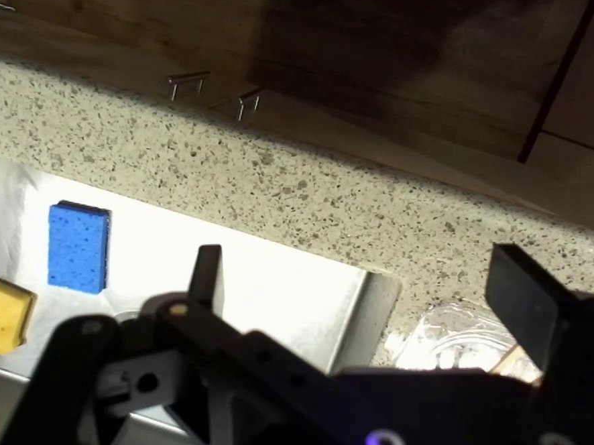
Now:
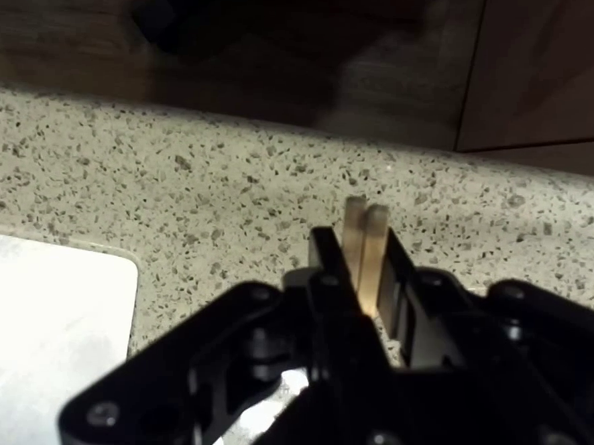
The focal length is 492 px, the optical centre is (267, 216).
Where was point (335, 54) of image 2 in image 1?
[443, 17]
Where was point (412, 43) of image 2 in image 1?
[519, 16]
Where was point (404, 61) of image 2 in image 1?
[508, 33]
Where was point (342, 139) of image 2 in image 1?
[562, 225]
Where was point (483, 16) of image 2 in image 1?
out of view
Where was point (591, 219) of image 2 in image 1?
out of view
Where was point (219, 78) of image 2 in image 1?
[327, 27]
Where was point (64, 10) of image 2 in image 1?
out of view
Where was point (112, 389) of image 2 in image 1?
on the gripper
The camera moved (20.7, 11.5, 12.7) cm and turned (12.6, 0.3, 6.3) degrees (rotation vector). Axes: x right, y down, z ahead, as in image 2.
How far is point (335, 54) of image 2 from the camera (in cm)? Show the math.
Match in image 1: (443, 17)
Lens distortion: small
Without the rotation = (443, 17) rotated by (-12.6, -0.3, -6.3) degrees = (413, 118)
Parallax in x = 413 - 335 = 78 px
Pixels from centre = 413 - 267 = 146 px
Depth = (focal length * move right - pixels from centre * move ahead) / parallax = (492 * 20.7 - 146 * 12.7) / 78 = (10184.4 - 1854.2) / 78 = 8330.2 / 78 = 106.8 cm
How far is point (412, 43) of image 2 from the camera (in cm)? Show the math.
Match in image 1: (519, 16)
Lens distortion: small
Without the rotation = (519, 16) rotated by (-12.6, -0.3, -6.3) degrees = (483, 110)
Parallax in x = 483 - 412 = 71 px
Pixels from centre = 483 - 267 = 216 px
Depth = (focal length * move right - pixels from centre * move ahead) / parallax = (492 * 20.7 - 216 * 12.7) / 71 = (10184.4 - 2743.2) / 71 = 7441.2 / 71 = 104.8 cm
